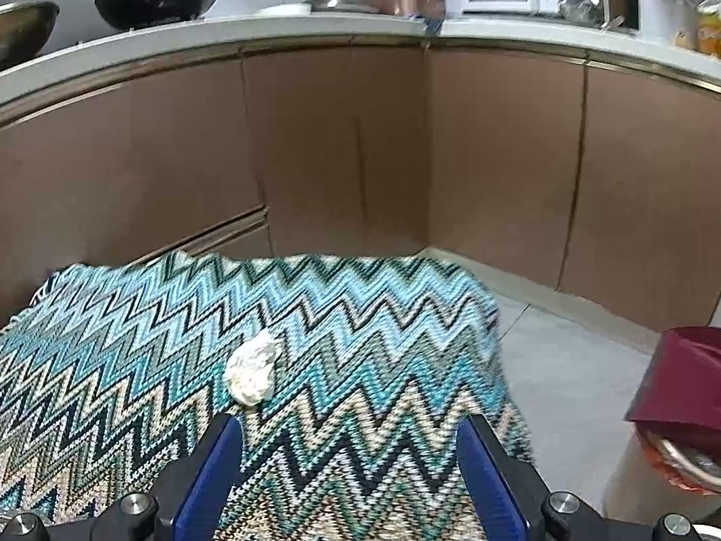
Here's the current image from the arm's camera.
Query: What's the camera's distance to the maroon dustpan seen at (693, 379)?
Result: 48.0 cm.
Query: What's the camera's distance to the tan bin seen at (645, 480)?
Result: 47.9 cm.
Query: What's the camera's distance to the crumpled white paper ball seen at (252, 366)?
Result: 31.8 cm.
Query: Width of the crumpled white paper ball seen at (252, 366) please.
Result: 4.0 cm.
